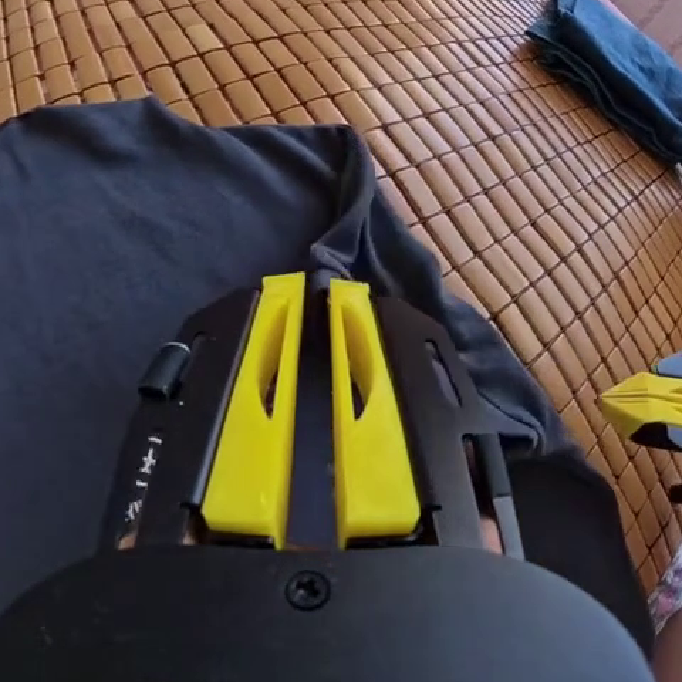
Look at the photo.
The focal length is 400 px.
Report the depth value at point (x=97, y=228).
210 millimeters

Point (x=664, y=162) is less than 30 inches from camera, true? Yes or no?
yes

